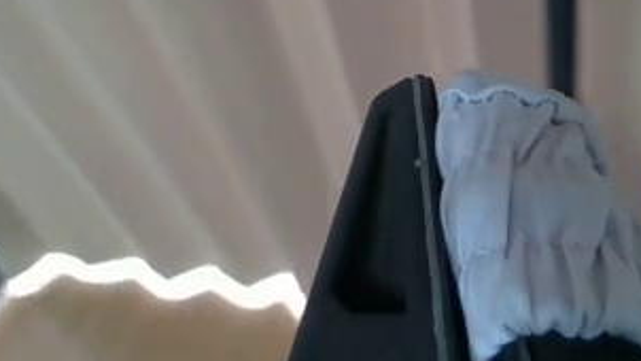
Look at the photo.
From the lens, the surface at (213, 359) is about 135.3 cm away.
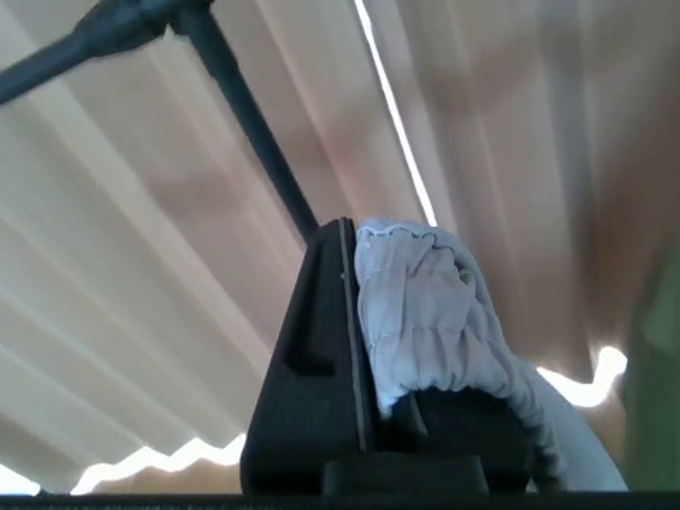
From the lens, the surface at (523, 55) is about 55.6 cm away.
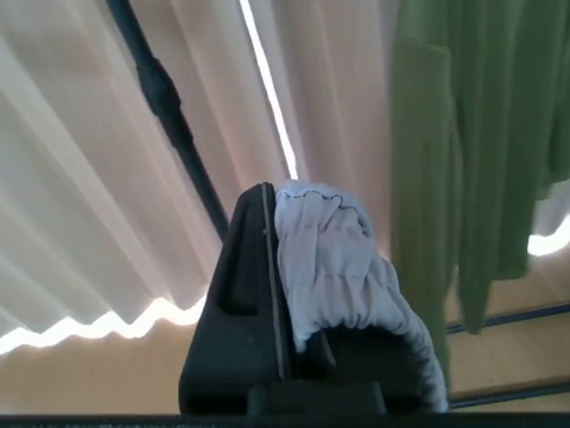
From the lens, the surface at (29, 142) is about 65.1 cm away.
